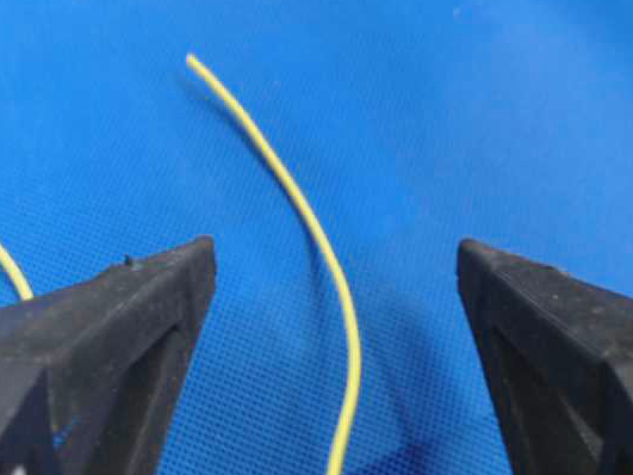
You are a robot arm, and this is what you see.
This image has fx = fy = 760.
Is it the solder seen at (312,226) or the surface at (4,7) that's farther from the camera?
The surface at (4,7) is further.
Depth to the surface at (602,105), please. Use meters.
0.205 meters or so.
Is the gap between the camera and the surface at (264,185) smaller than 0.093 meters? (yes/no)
No.
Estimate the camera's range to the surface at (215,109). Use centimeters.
Estimated at 19.4 centimeters.
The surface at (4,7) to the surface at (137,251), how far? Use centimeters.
Somewhere around 8.4 centimeters.
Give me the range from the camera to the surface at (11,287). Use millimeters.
About 168 millimeters.
